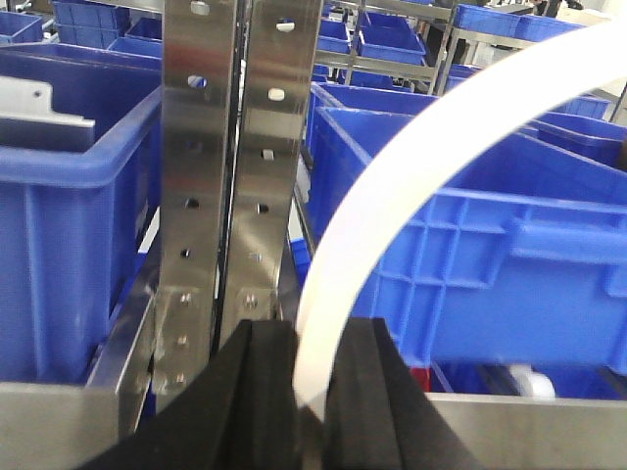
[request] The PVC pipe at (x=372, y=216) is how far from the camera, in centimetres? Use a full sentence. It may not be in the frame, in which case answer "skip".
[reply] The camera sees the PVC pipe at (x=372, y=216) at a depth of 8.8 centimeters.
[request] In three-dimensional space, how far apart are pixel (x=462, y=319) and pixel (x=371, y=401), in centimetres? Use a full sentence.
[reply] A straight line from pixel (x=462, y=319) to pixel (x=371, y=401) would be 35.7 centimeters long.
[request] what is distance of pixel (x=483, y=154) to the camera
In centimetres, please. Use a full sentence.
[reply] Measured from the camera, pixel (x=483, y=154) is 79.3 centimeters away.
